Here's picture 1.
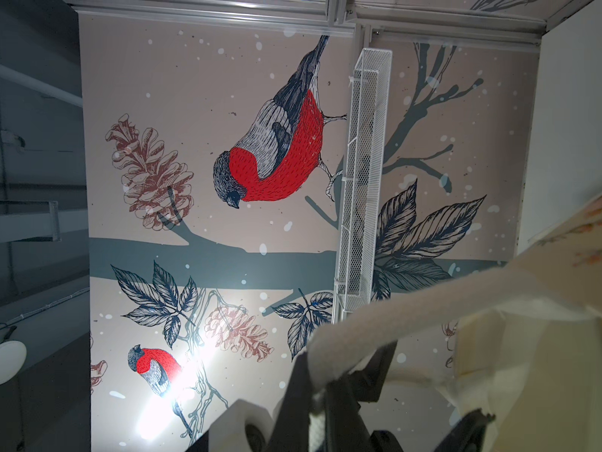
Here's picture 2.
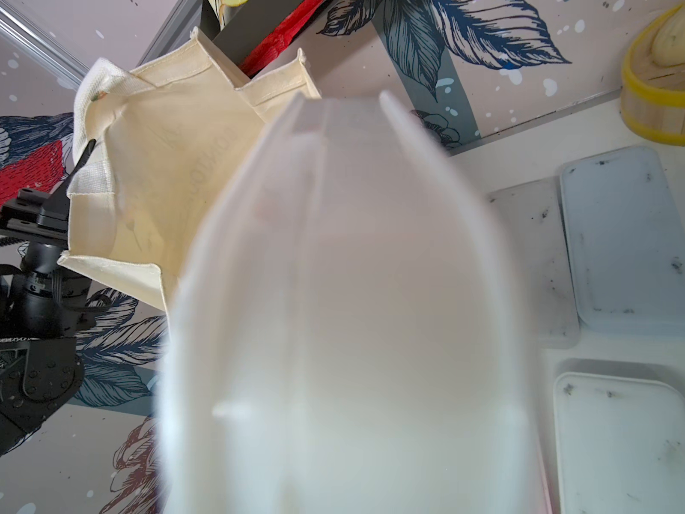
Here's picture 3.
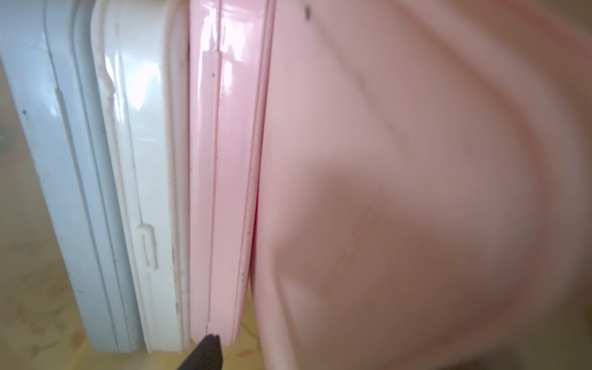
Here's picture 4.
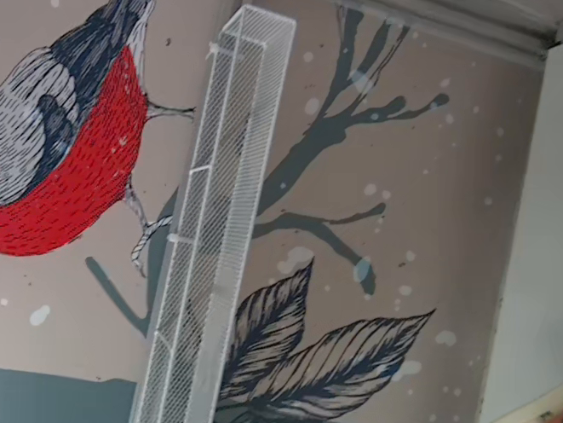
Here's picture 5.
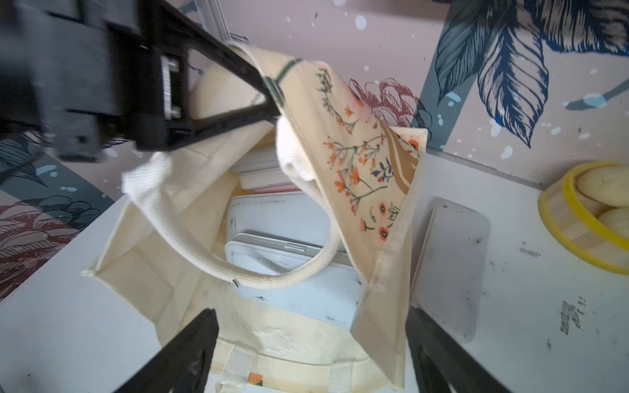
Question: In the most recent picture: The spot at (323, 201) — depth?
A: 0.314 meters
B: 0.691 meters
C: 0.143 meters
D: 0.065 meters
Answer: C

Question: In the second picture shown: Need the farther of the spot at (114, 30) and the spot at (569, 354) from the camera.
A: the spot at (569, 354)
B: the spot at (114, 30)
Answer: B

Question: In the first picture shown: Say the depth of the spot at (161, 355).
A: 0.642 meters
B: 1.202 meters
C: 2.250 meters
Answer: A

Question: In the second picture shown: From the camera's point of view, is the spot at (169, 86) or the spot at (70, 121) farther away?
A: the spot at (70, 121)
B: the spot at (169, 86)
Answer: A

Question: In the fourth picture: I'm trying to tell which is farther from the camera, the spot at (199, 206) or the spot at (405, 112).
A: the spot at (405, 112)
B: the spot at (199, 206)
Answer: A

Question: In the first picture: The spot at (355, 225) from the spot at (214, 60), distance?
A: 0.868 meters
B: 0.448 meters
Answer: B

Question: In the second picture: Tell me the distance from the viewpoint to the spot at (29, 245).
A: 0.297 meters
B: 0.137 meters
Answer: A

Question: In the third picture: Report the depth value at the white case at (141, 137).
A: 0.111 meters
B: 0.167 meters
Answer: A

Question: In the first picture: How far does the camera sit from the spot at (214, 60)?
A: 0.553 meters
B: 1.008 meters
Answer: A

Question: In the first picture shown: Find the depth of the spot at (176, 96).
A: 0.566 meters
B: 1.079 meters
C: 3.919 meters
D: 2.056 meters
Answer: A

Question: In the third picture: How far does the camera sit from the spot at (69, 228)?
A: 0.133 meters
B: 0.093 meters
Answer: A

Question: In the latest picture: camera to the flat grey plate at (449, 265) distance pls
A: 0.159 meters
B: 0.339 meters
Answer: B

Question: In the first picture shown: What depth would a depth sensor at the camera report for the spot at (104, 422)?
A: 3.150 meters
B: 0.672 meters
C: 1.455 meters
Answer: B

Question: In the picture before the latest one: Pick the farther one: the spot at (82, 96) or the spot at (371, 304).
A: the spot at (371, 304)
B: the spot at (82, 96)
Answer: A

